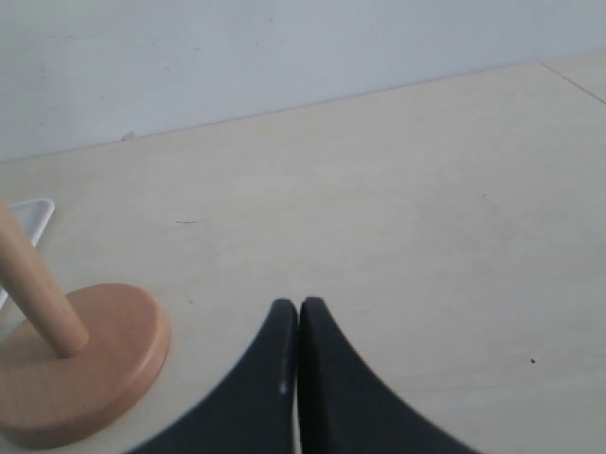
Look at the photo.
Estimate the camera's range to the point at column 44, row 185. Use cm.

60.0 centimetres

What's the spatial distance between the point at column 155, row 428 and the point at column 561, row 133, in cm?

46.1 centimetres

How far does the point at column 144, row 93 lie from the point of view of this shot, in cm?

64.2 centimetres

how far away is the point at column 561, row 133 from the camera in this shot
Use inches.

19.2 inches

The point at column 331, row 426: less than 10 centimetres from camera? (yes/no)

yes

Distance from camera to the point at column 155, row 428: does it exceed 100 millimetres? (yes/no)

yes

